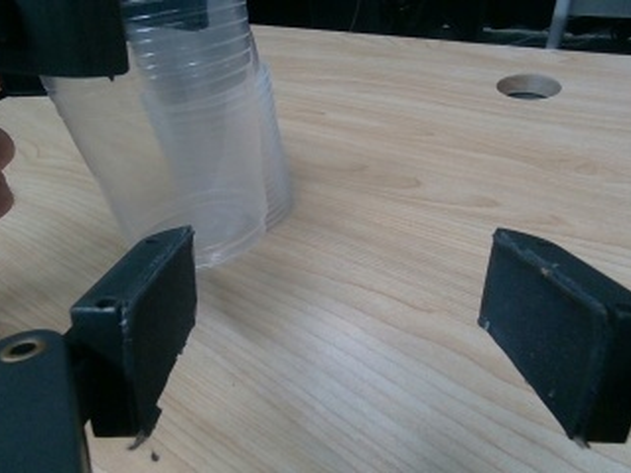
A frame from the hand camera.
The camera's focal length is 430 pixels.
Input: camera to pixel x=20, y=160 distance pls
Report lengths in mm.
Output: approx. 385 mm
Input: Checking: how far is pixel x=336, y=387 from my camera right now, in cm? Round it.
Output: approx. 19 cm
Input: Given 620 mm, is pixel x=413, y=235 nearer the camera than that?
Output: yes
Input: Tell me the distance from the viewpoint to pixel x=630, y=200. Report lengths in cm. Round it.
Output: approx. 26 cm
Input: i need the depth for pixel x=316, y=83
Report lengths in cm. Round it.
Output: approx. 43 cm
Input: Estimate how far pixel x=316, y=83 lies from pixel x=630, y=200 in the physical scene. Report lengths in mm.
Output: approx. 284 mm
